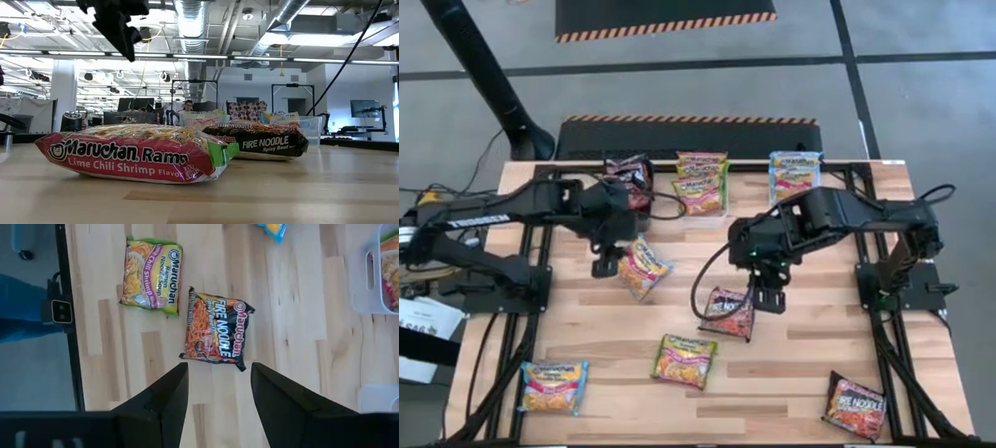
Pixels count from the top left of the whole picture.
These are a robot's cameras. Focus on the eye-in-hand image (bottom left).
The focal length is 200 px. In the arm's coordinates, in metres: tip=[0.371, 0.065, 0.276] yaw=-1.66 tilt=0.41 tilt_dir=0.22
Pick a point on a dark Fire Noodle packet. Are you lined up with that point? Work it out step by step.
Dark Fire Noodle packet: pixel (216, 328)
Spot straight below the gripper: (226, 352)
Offset right in the image ≈ -0.018 m
Offset up in the image ≈ 0.041 m
Image right, in the arm's axes = (cos(yaw), sin(yaw)) = (cos(-1.66), sin(-1.66)) = (-0.089, -0.996)
Image up, in the arm's axes = (-sin(yaw), cos(yaw)) = (0.996, -0.089)
Move = offset right × image right + offset up × image up = -0.018 × (-0.089, -0.996) + 0.041 × (0.996, -0.089) = (0.042, 0.014) m
Goal = tip + move = (0.371, 0.065) + (0.042, 0.014) = (0.413, 0.079) m
Length of the move = √(0.042² + 0.014²) = 0.044 m
Lined up (within 0.02 m)? 0.044 ≥ 0.02, so no
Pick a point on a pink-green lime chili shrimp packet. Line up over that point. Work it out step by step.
Pink-green lime chili shrimp packet: pixel (151, 273)
Spot straight below the gripper: (226, 352)
Offset right in the image ≈ -0.132 m
Offset up in the image ≈ 0.140 m
Image right, in the arm's axes = (cos(yaw), sin(yaw)) = (cos(-1.66), sin(-1.66)) = (-0.089, -0.996)
Image up, in the arm's axes = (-sin(yaw), cos(yaw)) = (0.996, -0.089)
Move = offset right × image right + offset up × image up = -0.132 × (-0.089, -0.996) + 0.140 × (0.996, -0.089) = (0.151, 0.119) m
Goal = tip + move = (0.371, 0.065) + (0.151, 0.119) = (0.522, 0.184) m
Length of the move = √(0.151² + 0.119²) = 0.192 m
Already lined up (within 0.02 m)? 0.192 ≥ 0.02, so no
